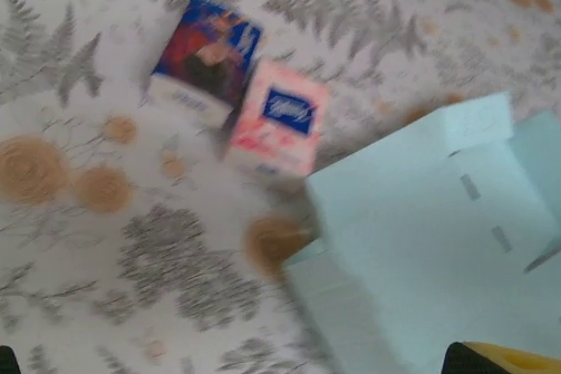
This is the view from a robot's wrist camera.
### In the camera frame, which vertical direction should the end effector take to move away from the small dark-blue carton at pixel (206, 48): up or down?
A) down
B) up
A

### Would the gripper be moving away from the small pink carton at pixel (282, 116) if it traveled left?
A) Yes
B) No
A

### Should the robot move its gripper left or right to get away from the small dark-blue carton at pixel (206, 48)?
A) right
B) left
A

